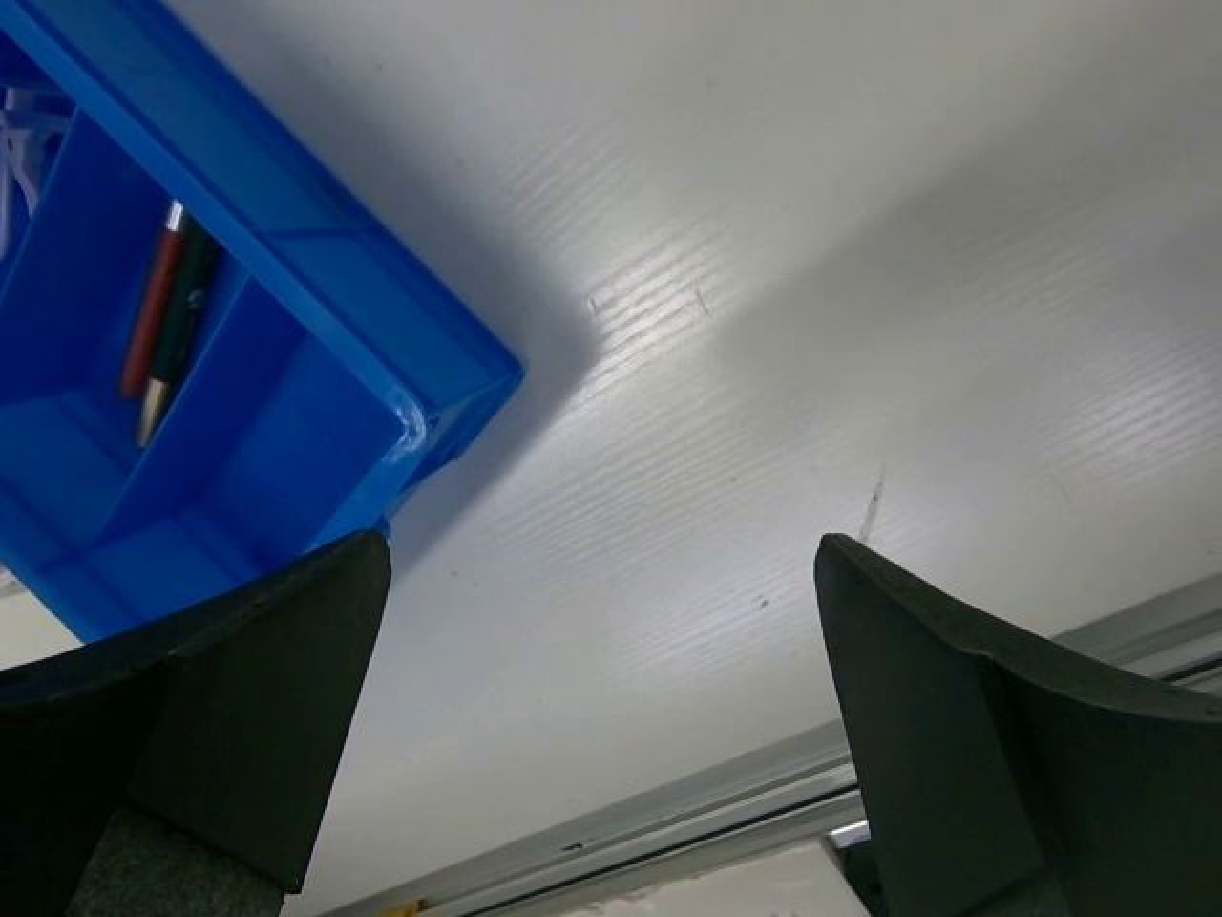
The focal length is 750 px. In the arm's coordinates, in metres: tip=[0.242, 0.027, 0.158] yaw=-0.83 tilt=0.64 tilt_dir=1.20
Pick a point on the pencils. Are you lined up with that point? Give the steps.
Pencils: pixel (155, 312)
Spot straight below the gripper: (738, 393)
Gap right in the image ~ -0.255 m
Gap up in the image ~ 0.025 m
Image right, in the arm's axes = (cos(yaw), sin(yaw)) = (cos(-0.83), sin(-0.83)) = (0.675, -0.738)
Image up, in the arm's axes = (-sin(yaw), cos(yaw)) = (0.738, 0.675)
Move = gap right * image right + gap up * image up = -0.255 * (0.675, -0.738) + 0.025 * (0.738, 0.675) = (-0.154, 0.205) m
Target = tip + move = (0.242, 0.027) + (-0.154, 0.205) = (0.088, 0.232) m
Length of the move = sqrt((-0.154)**2 + 0.205**2) = 0.256 m
Lined up (within 0.02 m)? 0.256 >= 0.02, so no
